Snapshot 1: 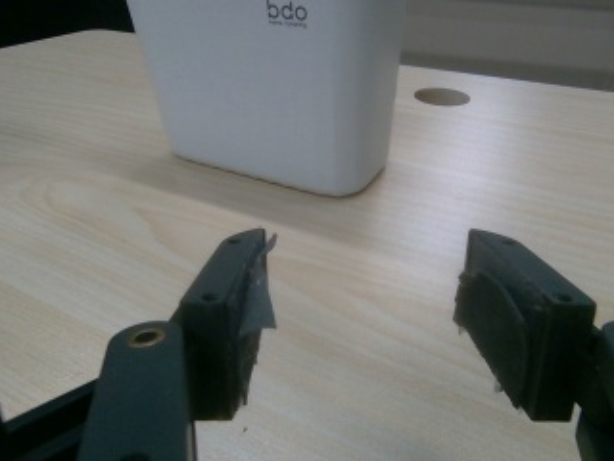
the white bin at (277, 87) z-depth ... 21 cm
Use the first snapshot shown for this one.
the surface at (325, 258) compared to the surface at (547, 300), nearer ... the surface at (547, 300)
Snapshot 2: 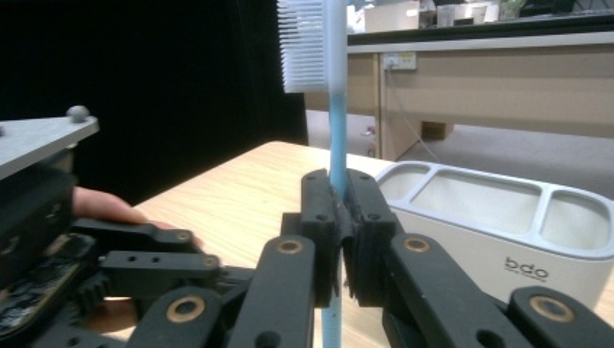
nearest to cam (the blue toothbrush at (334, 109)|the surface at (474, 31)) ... the blue toothbrush at (334, 109)
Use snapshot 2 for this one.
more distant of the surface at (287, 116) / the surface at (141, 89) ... the surface at (287, 116)
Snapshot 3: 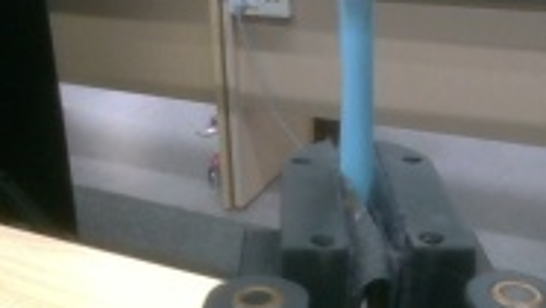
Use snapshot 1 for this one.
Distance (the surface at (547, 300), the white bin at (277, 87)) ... 18 cm
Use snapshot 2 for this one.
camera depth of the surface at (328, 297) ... 8 cm
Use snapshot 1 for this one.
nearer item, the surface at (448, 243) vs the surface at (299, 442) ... the surface at (299, 442)
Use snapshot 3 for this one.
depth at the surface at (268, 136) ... 181 cm
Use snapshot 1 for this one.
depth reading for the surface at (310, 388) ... 14 cm
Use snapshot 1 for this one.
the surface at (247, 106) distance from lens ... 23 cm
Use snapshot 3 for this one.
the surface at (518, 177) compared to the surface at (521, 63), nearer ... the surface at (521, 63)
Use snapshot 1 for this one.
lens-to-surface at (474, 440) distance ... 13 cm
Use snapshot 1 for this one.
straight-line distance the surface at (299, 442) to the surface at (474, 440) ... 5 cm
